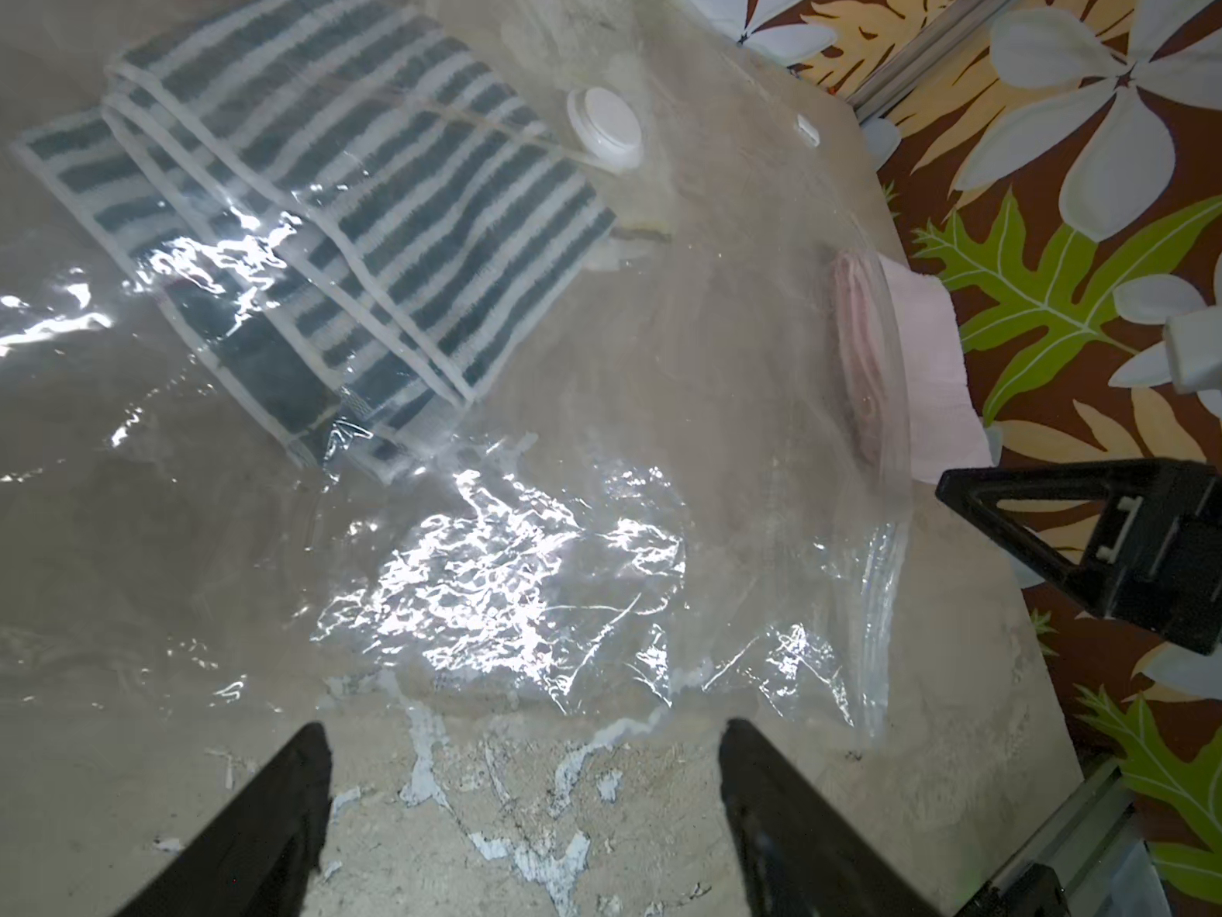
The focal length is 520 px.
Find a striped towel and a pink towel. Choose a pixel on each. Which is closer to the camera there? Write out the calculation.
Striped towel: at (350, 210), depth ≈ 22.6 cm
Pink towel: at (950, 443), depth ≈ 45.4 cm
Comparison: 22.6 < 45.4
Closer to the camera: striped towel
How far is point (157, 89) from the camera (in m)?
0.198
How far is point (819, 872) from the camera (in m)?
0.066
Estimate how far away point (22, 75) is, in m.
0.214
